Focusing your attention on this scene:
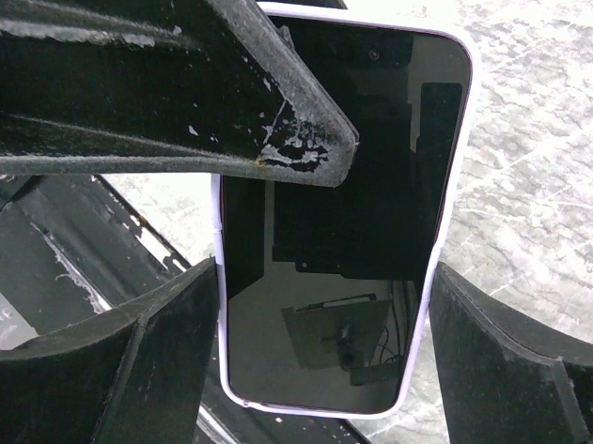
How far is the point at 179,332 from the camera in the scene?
110mm

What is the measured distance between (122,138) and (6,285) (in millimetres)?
349

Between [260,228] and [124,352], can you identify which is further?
[260,228]

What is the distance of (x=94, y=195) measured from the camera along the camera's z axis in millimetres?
355

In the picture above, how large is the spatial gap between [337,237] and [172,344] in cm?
5.9

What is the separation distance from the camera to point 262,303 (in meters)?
0.15

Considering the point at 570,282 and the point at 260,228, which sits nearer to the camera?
the point at 260,228

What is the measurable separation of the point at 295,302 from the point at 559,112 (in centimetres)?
26.6

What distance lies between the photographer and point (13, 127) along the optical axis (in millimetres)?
78

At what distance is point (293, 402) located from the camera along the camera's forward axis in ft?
0.55

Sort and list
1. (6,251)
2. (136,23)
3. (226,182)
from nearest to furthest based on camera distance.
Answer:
(136,23) → (226,182) → (6,251)

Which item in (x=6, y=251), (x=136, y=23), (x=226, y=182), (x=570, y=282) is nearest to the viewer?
(x=136, y=23)

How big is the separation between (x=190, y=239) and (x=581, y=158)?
30.4cm

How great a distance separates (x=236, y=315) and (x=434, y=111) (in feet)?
0.32

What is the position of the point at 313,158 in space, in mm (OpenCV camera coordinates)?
(4, -13, 82)

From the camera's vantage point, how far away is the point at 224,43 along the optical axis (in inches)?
2.69

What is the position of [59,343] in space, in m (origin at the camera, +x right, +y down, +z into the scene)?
(-0.044, 0.023, 0.081)

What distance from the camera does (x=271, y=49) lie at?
6.9 centimetres

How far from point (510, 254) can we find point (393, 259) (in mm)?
190

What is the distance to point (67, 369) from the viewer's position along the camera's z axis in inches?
2.66

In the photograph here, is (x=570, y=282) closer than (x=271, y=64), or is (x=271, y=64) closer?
(x=271, y=64)

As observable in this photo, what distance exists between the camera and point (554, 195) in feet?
0.91

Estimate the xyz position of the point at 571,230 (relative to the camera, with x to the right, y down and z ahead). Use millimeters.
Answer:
(198, 6, 272)
